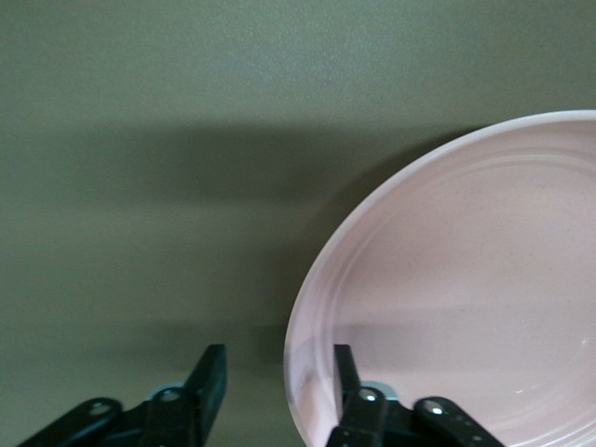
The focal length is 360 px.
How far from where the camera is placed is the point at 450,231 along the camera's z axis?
149 mm

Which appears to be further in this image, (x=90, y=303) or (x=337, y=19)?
(x=90, y=303)

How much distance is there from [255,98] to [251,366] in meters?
0.12

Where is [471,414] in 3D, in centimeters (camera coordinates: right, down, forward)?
(8.7, 9.5, 18.2)

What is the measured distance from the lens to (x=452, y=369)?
0.568 feet

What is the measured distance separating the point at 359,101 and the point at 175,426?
0.12 meters

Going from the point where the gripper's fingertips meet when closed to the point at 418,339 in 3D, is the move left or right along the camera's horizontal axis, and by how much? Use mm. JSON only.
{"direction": "right", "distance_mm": 65}

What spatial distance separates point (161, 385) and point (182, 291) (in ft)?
0.17

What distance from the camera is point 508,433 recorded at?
0.610 feet

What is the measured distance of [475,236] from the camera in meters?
0.15

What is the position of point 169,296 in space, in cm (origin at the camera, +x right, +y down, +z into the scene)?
(-5.8, 3.0, 15.8)

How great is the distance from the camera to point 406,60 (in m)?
0.13

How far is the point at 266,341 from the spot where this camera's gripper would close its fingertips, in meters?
0.01

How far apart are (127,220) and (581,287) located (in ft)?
0.65

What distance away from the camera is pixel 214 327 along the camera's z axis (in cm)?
16.4

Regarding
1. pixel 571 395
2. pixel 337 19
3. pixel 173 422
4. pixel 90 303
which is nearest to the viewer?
pixel 173 422

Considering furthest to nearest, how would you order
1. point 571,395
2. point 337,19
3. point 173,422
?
point 571,395
point 337,19
point 173,422

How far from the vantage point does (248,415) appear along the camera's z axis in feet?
0.59

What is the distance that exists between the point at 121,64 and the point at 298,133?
0.07 meters

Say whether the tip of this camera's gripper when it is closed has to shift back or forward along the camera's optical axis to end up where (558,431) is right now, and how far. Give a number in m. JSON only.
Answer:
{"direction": "forward", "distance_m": 0.019}

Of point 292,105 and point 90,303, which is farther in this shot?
point 90,303

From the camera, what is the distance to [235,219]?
5.81 inches

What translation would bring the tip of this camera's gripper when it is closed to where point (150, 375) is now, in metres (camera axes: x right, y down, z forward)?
(-0.062, 0.009, 0.007)

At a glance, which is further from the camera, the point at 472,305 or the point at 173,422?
the point at 472,305

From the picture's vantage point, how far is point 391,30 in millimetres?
127

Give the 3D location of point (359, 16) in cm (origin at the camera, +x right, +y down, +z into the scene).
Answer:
(2.1, -7.4, 12.5)
